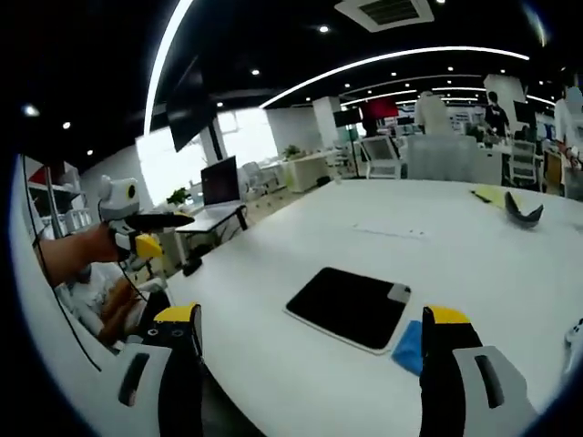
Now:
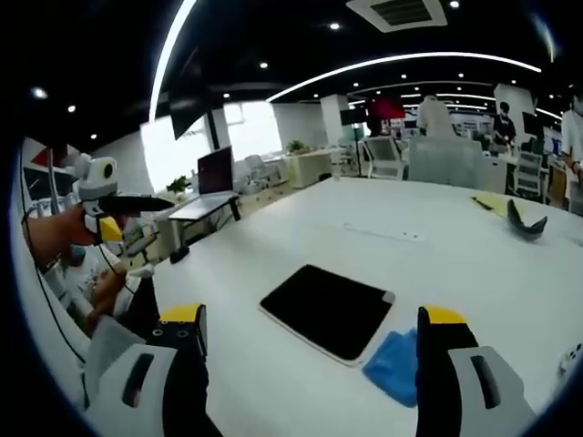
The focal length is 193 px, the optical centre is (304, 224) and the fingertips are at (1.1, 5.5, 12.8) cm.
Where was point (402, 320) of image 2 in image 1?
[418, 311]
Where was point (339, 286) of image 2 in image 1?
[360, 285]
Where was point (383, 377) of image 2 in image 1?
[410, 360]
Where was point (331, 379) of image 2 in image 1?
[363, 368]
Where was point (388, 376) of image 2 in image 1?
[415, 359]
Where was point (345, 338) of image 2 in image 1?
[372, 330]
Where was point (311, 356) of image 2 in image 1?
[341, 349]
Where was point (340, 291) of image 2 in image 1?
[361, 290]
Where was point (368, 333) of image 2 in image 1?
[392, 324]
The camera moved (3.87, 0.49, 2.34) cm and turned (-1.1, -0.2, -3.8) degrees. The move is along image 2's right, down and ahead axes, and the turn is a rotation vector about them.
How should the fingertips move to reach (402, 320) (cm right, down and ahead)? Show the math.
Match in image 1: (418, 311)
Lens distortion: too large to triangulate
Depth ≈ 26.3 cm
Right of the camera ≈ 16.4 cm
Down from the camera ≈ 16.3 cm
Offset = (right, down, depth) - fingertips = (16.4, 16.3, 26.3) - (1.1, 5.5, 12.8) = (15.3, 10.8, 13.5) cm
Would the fingertips close on that exact spot? no
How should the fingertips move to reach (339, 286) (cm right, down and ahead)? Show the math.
Match in image 1: (360, 285)
Lens distortion: too large to triangulate
Depth ≈ 37.2 cm
Right of the camera ≈ 7.1 cm
Down from the camera ≈ 12.6 cm
Offset = (right, down, depth) - fingertips = (7.1, 12.6, 37.2) - (1.1, 5.5, 12.8) = (6.0, 7.1, 24.4) cm
Would the fingertips close on that exact spot? no
